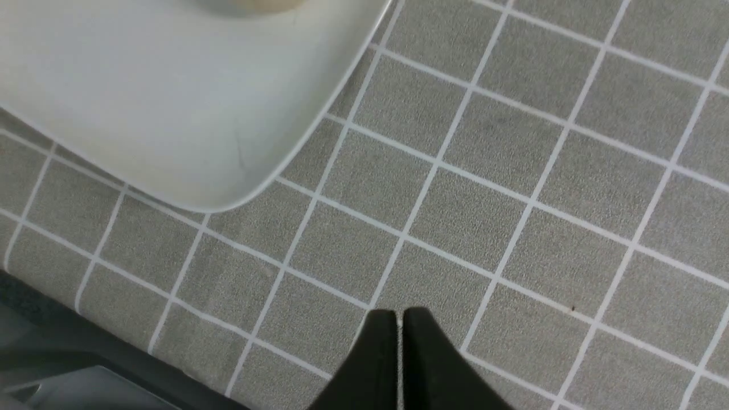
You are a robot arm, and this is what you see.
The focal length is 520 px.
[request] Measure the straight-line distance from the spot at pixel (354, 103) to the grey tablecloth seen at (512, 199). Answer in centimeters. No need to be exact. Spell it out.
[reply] nine centimetres
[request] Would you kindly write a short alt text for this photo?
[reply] A gripper hovers above a checked surface with a white dish at the upper left.
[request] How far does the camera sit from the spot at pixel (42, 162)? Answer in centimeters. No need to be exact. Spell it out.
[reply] twenty-nine centimetres
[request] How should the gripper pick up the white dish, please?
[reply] Grip its rim gently, keeping it level.
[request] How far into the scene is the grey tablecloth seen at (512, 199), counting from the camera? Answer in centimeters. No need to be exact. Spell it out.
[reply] twenty-five centimetres
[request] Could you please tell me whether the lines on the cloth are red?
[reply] No, the lines are white.
